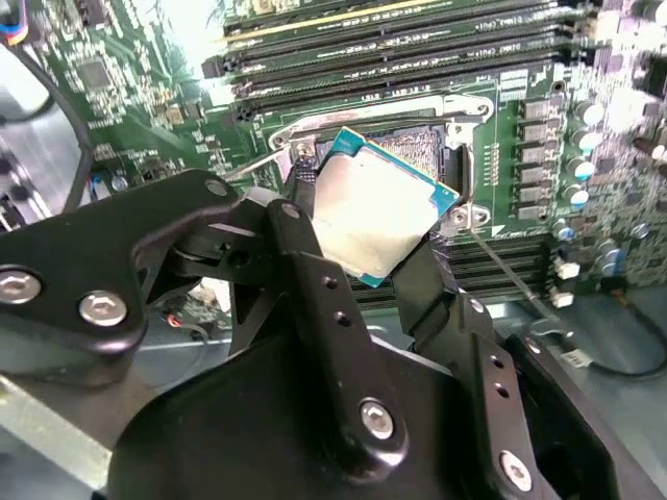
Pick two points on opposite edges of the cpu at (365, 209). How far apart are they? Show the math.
True size ≈ 4.3 cm
Edge pixels: (315, 178), (418, 242)
Size in pixels = √((418 - 315)² + (242 - 178)²) = 121 px
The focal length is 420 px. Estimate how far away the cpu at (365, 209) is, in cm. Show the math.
Depth = focal length · true size / size in pixels = 420 · 4.3 / 121 = 14.9 cm
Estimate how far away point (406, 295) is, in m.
0.144
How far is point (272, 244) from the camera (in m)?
0.099
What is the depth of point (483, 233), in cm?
22.0
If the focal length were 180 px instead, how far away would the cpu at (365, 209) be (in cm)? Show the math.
Depth = focal length · true size / size in pixels = 180 · 4.3 / 121 = 6.4 cm
